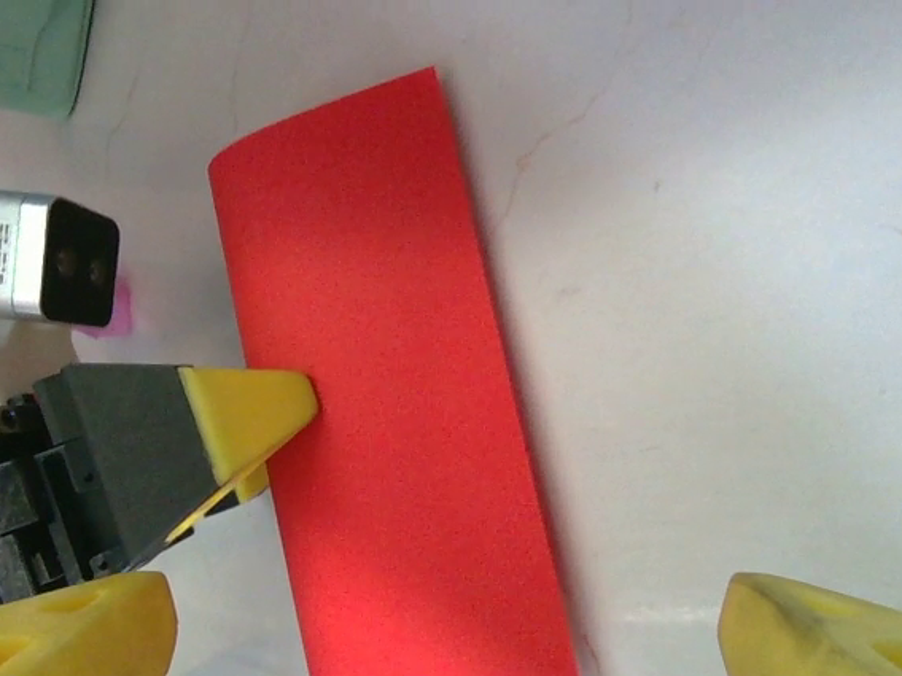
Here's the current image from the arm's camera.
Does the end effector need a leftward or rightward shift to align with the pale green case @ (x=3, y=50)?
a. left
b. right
a
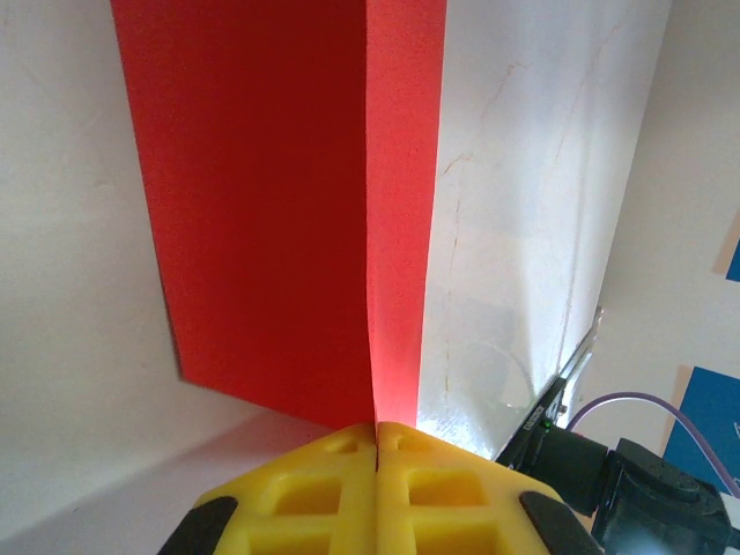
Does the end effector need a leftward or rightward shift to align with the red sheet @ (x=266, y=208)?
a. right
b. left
b
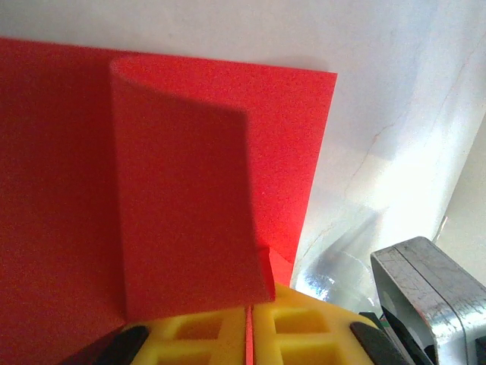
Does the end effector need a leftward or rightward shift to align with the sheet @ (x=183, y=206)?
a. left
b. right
a
